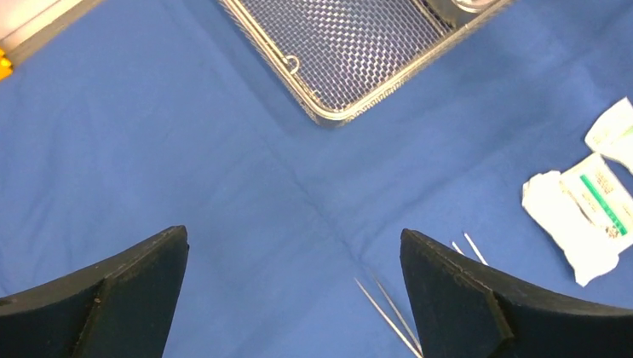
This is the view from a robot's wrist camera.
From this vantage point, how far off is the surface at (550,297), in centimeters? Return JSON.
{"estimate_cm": 8.0}
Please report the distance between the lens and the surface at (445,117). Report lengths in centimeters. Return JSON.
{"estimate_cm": 39.4}
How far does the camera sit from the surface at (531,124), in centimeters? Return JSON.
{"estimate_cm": 39.2}
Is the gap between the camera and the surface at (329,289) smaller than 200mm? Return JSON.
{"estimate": false}
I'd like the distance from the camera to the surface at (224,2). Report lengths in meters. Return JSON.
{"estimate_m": 0.346}
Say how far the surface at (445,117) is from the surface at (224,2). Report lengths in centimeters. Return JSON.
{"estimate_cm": 24.8}
